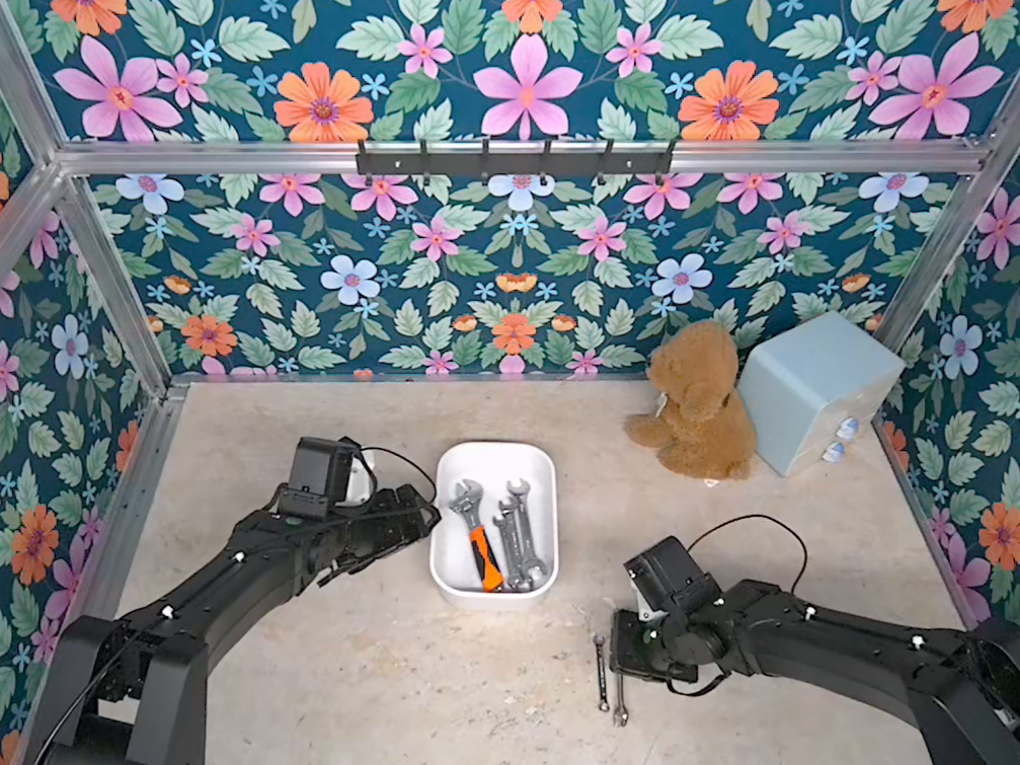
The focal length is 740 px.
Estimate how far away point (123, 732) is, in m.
0.480
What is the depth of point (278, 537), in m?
0.653
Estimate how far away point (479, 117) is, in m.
0.933
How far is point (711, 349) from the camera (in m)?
0.988
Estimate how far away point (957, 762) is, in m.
0.462
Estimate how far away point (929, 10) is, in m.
0.835
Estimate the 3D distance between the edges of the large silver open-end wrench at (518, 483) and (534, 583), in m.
0.157
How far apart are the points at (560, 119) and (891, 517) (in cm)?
72.2
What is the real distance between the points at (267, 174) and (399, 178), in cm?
17.4
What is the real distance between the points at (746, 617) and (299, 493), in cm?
43.0
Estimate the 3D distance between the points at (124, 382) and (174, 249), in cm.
24.1
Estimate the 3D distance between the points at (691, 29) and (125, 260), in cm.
82.5
